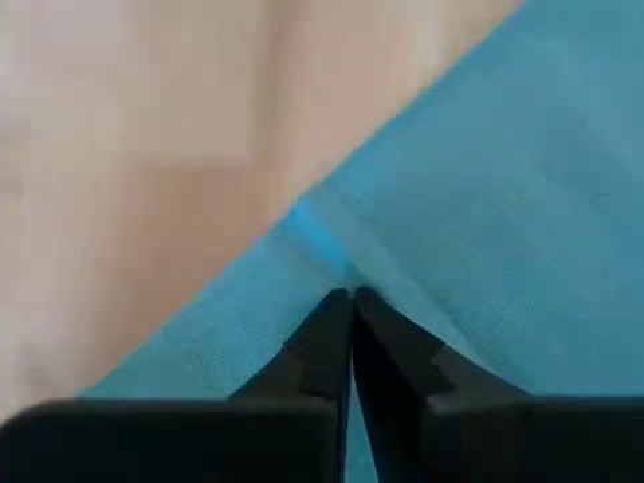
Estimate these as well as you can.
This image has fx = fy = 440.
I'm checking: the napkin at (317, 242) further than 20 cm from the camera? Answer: No
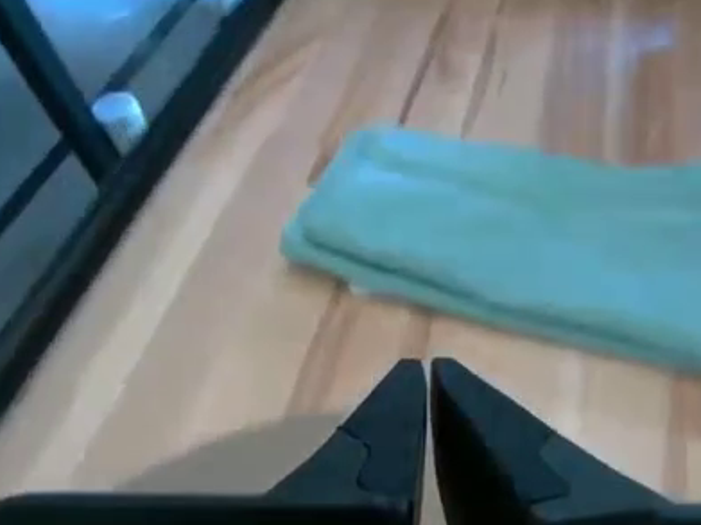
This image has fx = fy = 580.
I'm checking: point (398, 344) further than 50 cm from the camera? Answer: No
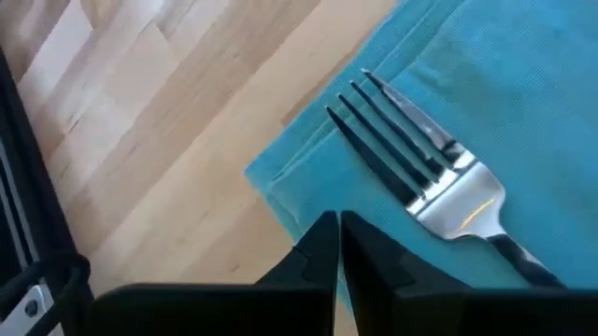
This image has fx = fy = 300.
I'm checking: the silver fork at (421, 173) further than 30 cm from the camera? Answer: No
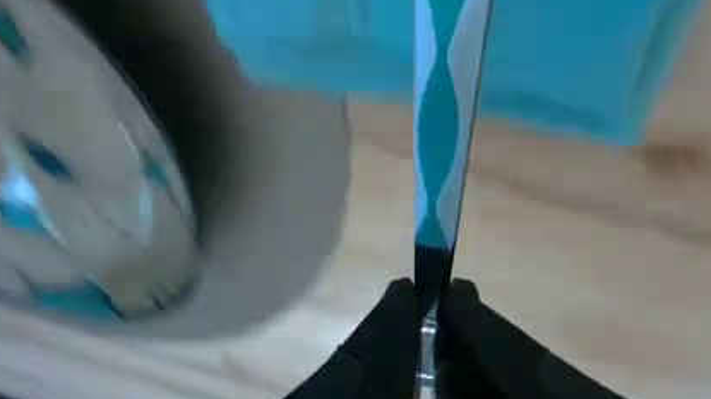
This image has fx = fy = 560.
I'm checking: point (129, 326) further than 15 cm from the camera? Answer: Yes
